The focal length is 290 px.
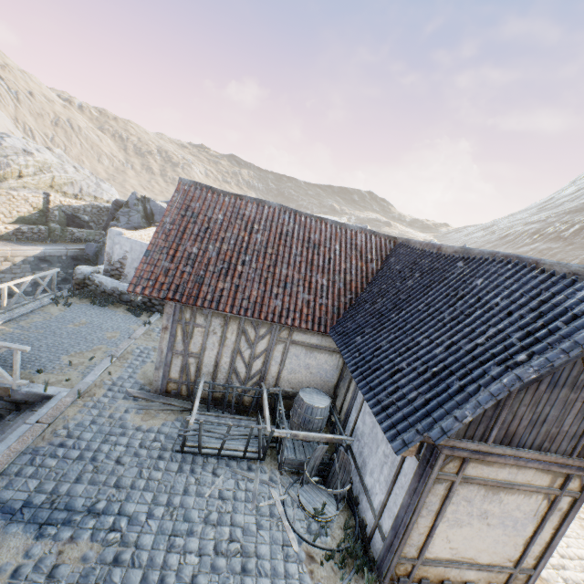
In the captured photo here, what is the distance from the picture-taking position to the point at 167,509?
5.43m

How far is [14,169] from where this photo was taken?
2314 centimetres

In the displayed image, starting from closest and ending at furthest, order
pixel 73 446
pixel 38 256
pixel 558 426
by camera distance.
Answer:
pixel 558 426 → pixel 73 446 → pixel 38 256

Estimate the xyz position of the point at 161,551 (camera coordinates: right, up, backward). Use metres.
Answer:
(-2.13, -4.25, -4.78)

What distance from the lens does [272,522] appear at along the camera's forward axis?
5695mm

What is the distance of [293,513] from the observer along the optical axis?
596 centimetres

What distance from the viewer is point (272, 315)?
314 inches

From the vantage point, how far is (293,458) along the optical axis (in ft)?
22.4

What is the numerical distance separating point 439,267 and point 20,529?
942cm

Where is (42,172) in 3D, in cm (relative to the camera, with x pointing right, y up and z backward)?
(-2190, 1053, -2562)

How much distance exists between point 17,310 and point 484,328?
47.2 feet

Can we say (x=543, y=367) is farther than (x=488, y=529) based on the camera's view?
No

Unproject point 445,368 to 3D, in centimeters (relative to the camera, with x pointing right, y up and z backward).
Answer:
(246, -122, -468)

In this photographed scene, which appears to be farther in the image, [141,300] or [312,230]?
[141,300]

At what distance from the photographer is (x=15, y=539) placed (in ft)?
14.6

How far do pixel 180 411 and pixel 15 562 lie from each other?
3891 mm

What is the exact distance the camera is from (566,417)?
4574 mm

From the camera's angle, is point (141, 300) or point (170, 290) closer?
point (170, 290)

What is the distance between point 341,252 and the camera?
972cm

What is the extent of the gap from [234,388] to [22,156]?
30382 mm

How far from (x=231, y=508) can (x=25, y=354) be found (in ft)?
24.9

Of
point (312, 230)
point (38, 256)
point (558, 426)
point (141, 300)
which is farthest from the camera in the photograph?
point (38, 256)

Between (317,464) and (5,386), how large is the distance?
25.7ft
